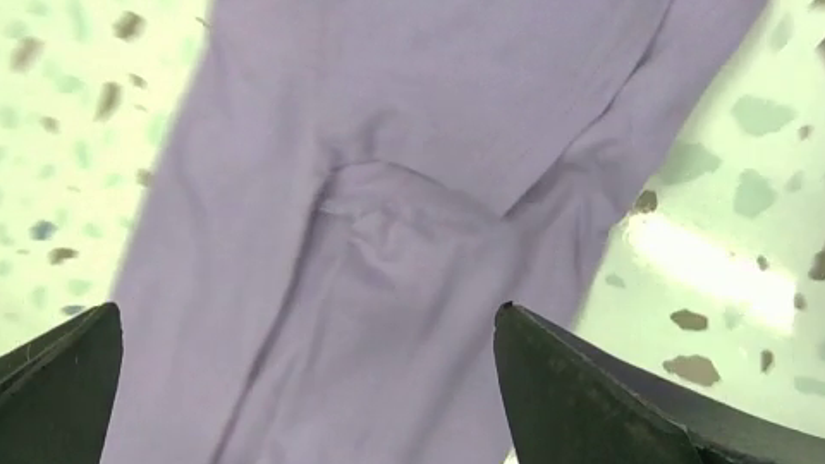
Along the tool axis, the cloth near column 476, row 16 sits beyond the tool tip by 201 mm.
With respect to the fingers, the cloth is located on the right.
